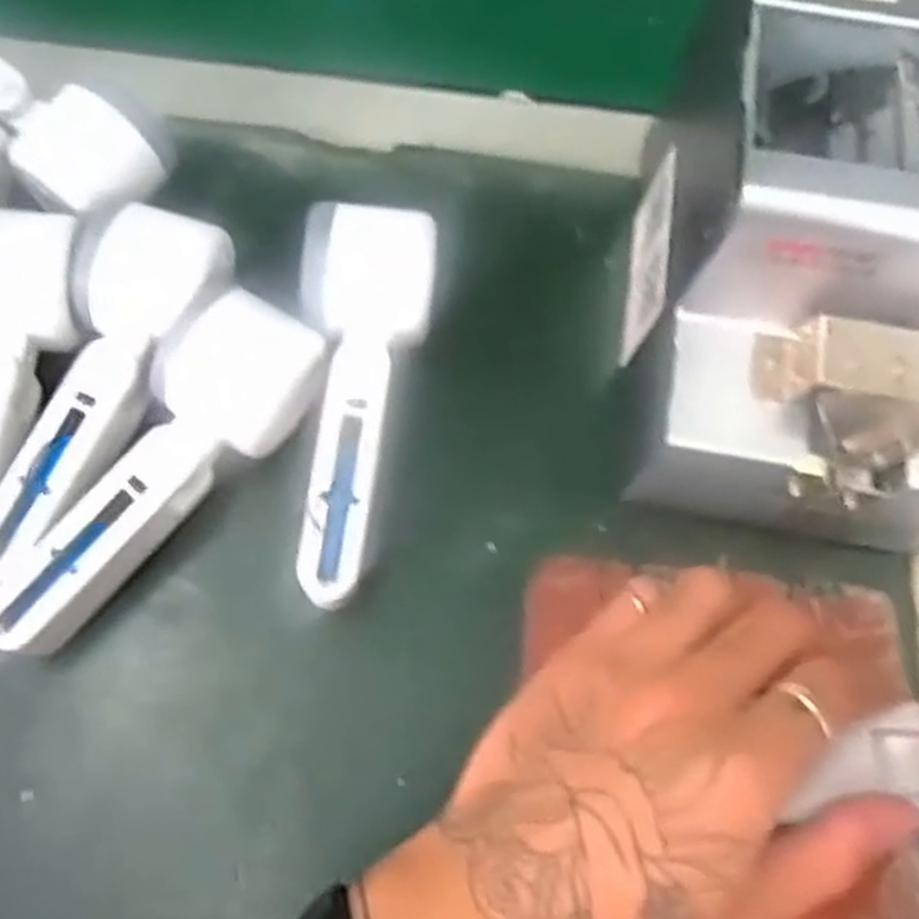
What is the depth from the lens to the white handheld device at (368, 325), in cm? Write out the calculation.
Edge pixels: (373, 205), (332, 610)
Actual size across the line of sight ≈ 16.5 cm
Size in the image = √((373 − 332)² + (610 − 205)²) = 407 px
Focal length ≈ 980 px
Distance = focal length × actual size / size in the image = 980 × 16.5 / 407 = 39.7 cm
